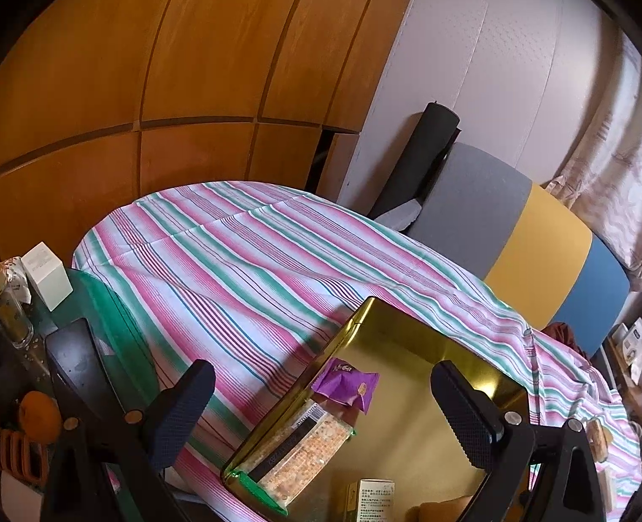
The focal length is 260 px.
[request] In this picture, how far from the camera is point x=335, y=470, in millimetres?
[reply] Depth: 179 mm.
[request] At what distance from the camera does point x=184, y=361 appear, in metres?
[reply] I'd say 0.223 m.
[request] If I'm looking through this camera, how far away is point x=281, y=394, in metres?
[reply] Roughly 0.230 m.
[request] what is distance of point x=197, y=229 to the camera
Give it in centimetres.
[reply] Its depth is about 42.2 cm.
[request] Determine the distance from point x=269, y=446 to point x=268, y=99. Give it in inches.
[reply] Just about 33.1 in.
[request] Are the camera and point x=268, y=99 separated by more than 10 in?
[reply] yes
